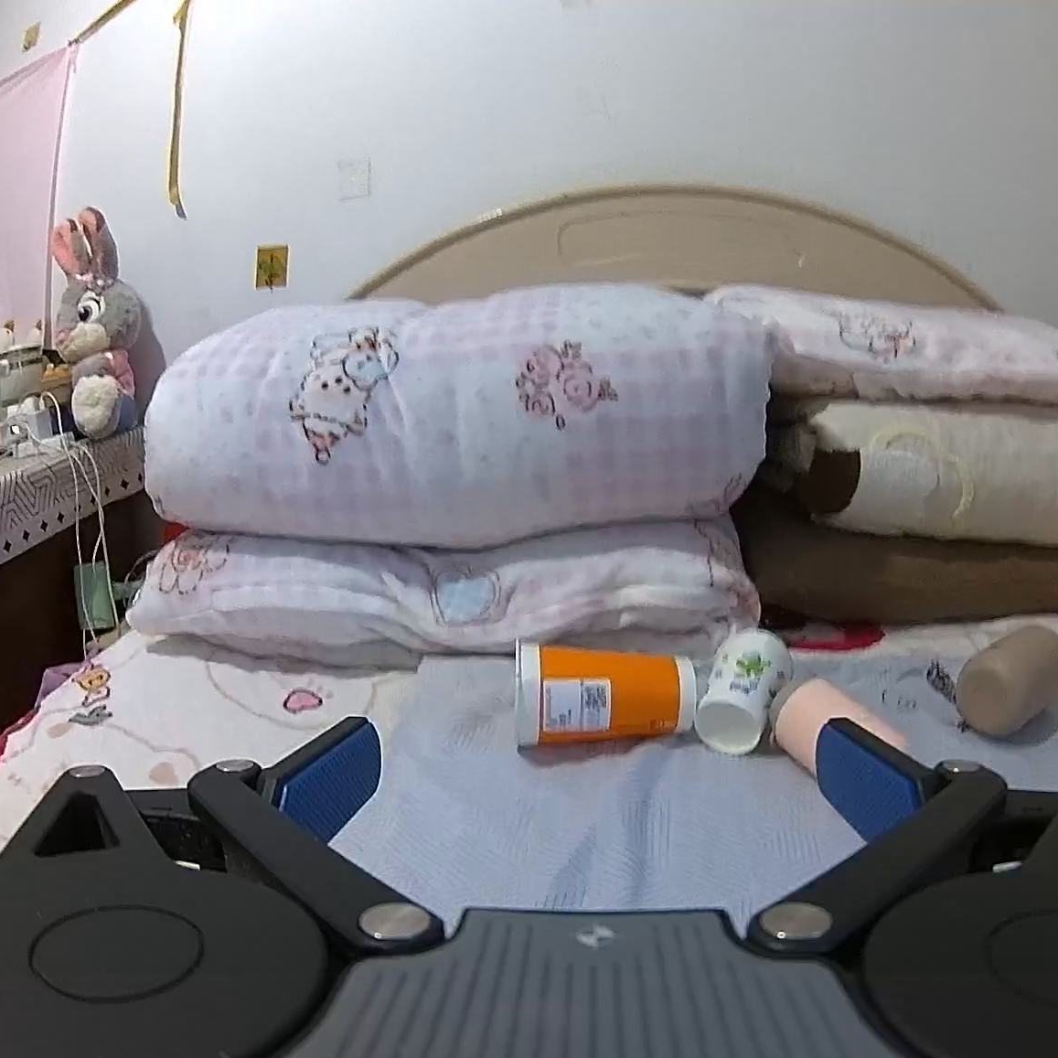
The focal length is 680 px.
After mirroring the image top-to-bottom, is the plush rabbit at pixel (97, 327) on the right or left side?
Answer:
left
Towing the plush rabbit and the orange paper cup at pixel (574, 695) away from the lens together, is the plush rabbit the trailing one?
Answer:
no
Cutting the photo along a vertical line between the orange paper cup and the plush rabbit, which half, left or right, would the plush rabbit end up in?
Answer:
left
